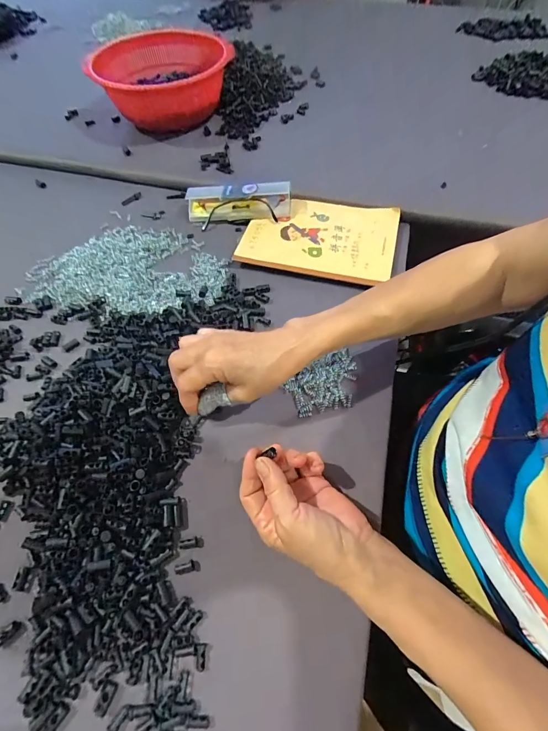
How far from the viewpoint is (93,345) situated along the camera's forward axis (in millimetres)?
405

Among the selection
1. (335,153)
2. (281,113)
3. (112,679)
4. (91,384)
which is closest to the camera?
(112,679)

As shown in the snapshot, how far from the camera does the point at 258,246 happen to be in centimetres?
47.0

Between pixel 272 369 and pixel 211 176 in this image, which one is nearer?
pixel 272 369

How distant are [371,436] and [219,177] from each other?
479 millimetres

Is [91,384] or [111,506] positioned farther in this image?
[91,384]

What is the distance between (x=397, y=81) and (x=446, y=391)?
748 millimetres

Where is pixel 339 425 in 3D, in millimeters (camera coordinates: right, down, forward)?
(69, 63, 353)

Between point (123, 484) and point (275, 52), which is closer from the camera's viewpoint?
point (123, 484)

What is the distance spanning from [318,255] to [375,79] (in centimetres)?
54.6

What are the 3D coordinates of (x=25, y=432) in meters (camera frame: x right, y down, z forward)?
(-0.252, 0.067, 0.340)

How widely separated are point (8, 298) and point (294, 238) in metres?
0.39

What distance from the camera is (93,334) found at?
41.4 centimetres

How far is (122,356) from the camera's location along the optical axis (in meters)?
0.38

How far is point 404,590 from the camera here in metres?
0.23

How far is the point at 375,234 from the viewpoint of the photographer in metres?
0.47

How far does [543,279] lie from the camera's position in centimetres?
29.0

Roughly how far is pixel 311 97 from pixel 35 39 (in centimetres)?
76.9

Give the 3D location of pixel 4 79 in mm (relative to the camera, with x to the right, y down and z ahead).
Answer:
(-695, -736, 865)

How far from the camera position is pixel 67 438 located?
1.076ft

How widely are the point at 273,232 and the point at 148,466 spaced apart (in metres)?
0.35

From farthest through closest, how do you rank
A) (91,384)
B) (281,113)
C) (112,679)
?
(281,113)
(91,384)
(112,679)

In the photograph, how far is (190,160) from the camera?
568 millimetres
